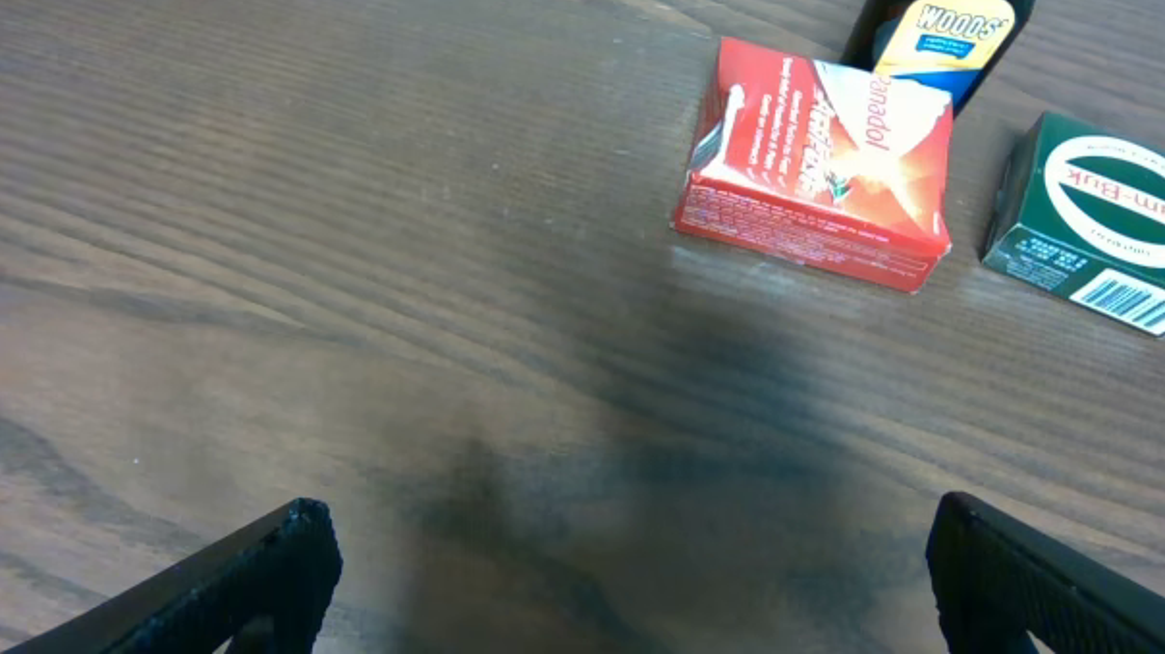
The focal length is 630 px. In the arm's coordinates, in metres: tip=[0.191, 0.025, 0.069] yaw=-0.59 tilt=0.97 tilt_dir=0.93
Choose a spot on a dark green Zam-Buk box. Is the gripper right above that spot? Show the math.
Dark green Zam-Buk box: at (1104, 230)
Where the gripper would land: (588, 585)
Error right in the image ≈ 0.166 m
Error up in the image ≈ 0.108 m
Image right, in the arm's axes = (cos(yaw), sin(yaw)) = (cos(-0.59), sin(-0.59)) = (0.831, -0.556)
Image up, in the arm's axes = (-sin(yaw), cos(yaw)) = (0.556, 0.831)
Move = error right * image right + error up * image up = 0.166 * (0.831, -0.556) + 0.108 * (0.556, 0.831) = (0.198, -0.003) m
Goal = tip + move = (0.191, 0.025) + (0.198, -0.003) = (0.389, 0.022) m
Length of the move = sqrt(0.198^2 + (-0.003)^2) = 0.198 m
Lined up (within 0.02 m)? 0.198 >= 0.02, so no
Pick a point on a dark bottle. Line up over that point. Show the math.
Dark bottle: at (949, 6)
Where the gripper would land: (588, 585)
Error right in the image ≈ 0.109 m
Error up in the image ≈ 0.168 m
Image right, in the arm's axes = (cos(yaw), sin(yaw)) = (cos(-0.59), sin(-0.59)) = (0.831, -0.556)
Image up, in the arm's axes = (-sin(yaw), cos(yaw)) = (0.556, 0.831)
Move = error right * image right + error up * image up = 0.109 * (0.831, -0.556) + 0.168 * (0.556, 0.831) = (0.184, 0.079) m
Goal = tip + move = (0.191, 0.025) + (0.184, 0.079) = (0.375, 0.104) m
Length of the move = sqrt(0.184^2 + 0.079^2) = 0.200 m
Lined up already (within 0.02 m)? 0.200 >= 0.02, so no
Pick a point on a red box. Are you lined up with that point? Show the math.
Red box: at (816, 170)
Where the gripper would land: (588, 585)
Error right in the image ≈ 0.068 m
Error up in the image ≈ 0.120 m
Image right, in the arm's axes = (cos(yaw), sin(yaw)) = (cos(-0.59), sin(-0.59)) = (0.831, -0.556)
Image up, in the arm's axes = (-sin(yaw), cos(yaw)) = (0.556, 0.831)
Move = error right * image right + error up * image up = 0.068 * (0.831, -0.556) + 0.120 * (0.556, 0.831) = (0.123, 0.062) m
Goal = tip + move = (0.191, 0.025) + (0.123, 0.062) = (0.314, 0.087) m
Length of the move = sqrt(0.123^2 + 0.062^2) = 0.138 m
Lined up (within 0.02 m)? 0.138 >= 0.02, so no
